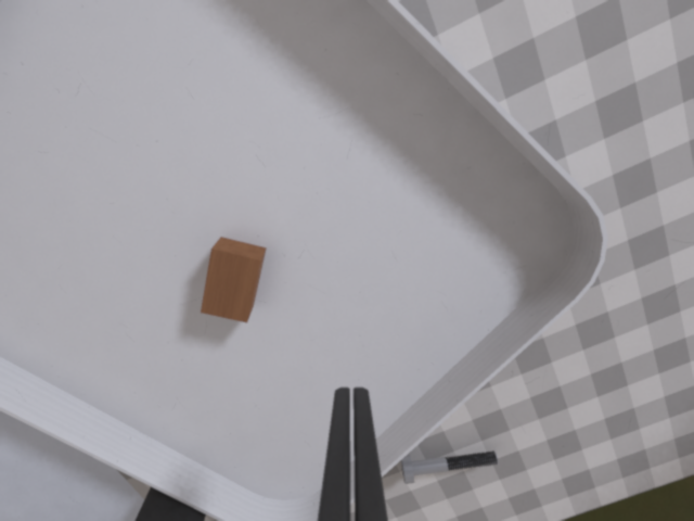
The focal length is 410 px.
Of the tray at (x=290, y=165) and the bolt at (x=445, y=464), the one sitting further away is the bolt.
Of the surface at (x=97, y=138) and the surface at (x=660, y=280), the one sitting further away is the surface at (x=660, y=280).
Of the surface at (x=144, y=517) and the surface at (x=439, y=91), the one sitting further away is the surface at (x=144, y=517).
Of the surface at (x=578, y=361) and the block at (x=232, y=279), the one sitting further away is the surface at (x=578, y=361).
